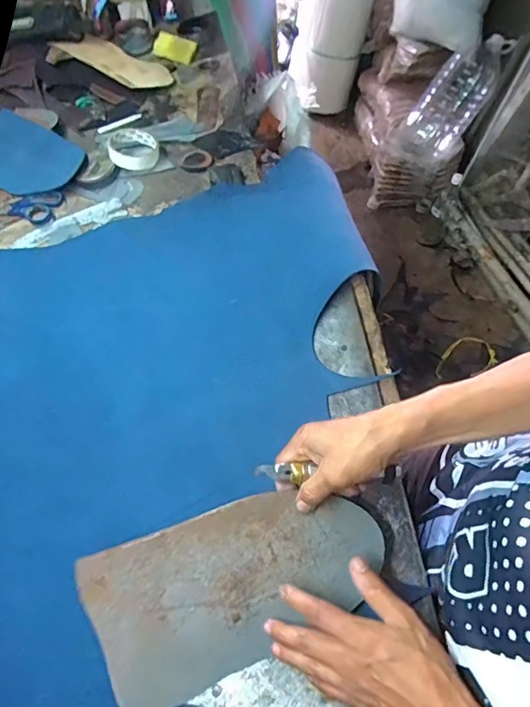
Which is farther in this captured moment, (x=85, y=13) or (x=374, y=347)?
(x=85, y=13)

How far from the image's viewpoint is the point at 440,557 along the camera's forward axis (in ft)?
1.505

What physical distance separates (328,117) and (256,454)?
2034mm

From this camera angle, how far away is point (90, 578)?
43.1 cm

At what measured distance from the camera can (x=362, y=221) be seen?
6.114 ft

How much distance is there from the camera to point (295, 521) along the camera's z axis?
445mm

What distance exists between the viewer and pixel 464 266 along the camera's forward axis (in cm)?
172.2

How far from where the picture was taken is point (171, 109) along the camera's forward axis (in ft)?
3.087

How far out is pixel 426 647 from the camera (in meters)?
0.353

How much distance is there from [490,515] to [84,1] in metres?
1.199

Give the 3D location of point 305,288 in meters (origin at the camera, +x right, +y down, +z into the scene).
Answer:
(0.053, -0.085, 0.597)

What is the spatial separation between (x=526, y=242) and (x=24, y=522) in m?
1.750

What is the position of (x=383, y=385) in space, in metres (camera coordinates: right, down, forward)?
(0.142, 0.038, 0.550)

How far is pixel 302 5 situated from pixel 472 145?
3.228 ft

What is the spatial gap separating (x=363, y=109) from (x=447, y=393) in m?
2.025

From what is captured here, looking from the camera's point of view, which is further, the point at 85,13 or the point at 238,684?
the point at 85,13

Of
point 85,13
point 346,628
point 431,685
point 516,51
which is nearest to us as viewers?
point 431,685

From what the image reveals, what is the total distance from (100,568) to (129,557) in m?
0.028

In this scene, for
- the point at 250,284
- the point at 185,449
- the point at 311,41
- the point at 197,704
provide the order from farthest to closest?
the point at 311,41, the point at 250,284, the point at 185,449, the point at 197,704

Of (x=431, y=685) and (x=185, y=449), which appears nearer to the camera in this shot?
(x=431, y=685)

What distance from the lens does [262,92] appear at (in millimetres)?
1115

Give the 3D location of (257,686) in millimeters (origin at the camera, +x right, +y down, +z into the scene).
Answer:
(-7, 310, 429)

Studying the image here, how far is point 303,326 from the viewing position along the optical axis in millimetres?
586
